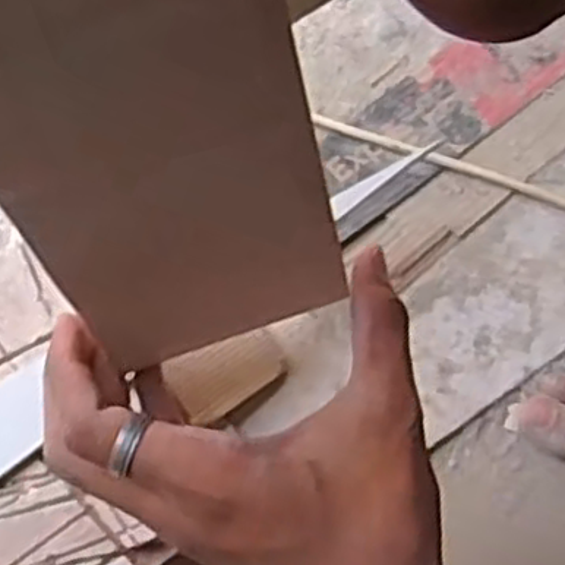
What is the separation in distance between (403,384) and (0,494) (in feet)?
0.89

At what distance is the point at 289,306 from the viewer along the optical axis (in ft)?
1.21

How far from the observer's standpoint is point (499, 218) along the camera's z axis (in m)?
0.65

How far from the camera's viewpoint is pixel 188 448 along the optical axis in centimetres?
31.6

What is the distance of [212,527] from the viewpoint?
0.32 m

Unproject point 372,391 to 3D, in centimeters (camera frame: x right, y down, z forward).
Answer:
(3.0, 3.6, 33.3)

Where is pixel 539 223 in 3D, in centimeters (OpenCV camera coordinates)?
(17.4, -4.4, 65.4)

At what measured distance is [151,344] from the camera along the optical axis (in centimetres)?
36.6

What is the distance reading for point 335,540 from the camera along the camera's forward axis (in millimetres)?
322

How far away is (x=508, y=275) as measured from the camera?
0.65 metres

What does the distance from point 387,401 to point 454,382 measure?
306mm

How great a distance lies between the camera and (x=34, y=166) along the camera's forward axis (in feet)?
0.85

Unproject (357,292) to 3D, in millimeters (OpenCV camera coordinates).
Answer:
(27, 2, 354)

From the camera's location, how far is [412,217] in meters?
0.64
